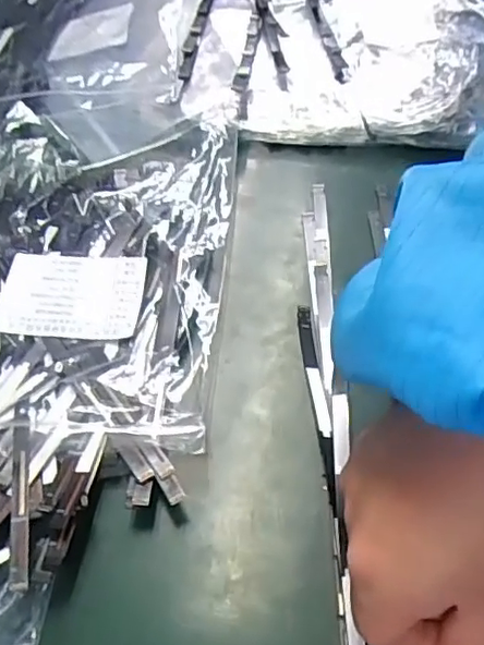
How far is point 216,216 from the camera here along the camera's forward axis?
352mm

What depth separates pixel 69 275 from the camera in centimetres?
33.2

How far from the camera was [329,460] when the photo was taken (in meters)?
0.267

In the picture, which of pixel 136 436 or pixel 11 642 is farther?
pixel 136 436

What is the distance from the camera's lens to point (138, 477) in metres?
0.256

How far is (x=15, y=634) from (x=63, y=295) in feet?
0.523

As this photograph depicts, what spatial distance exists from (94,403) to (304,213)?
0.527ft

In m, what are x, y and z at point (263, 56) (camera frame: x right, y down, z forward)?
(0.014, -0.172, 0.429)

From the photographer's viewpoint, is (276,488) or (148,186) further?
(148,186)

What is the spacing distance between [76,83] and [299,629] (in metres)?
0.343

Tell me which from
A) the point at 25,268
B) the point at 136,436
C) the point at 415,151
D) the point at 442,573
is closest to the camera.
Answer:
the point at 442,573

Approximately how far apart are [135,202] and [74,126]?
0.283ft

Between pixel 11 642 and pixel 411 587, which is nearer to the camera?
pixel 411 587

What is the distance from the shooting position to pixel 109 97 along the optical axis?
0.402 m

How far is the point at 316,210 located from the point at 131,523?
0.196 meters

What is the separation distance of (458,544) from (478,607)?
23 millimetres

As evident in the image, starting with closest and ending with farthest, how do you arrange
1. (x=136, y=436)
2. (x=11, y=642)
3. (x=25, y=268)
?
(x=11, y=642) → (x=136, y=436) → (x=25, y=268)

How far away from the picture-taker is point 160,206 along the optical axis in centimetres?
35.9

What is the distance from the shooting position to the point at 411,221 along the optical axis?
193 mm

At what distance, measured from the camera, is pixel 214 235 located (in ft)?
1.122

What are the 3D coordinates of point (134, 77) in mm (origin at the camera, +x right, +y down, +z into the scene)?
(-67, -152, 412)

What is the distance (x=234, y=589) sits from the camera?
24.6cm

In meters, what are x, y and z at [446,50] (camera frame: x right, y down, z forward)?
(0.127, -0.169, 0.413)
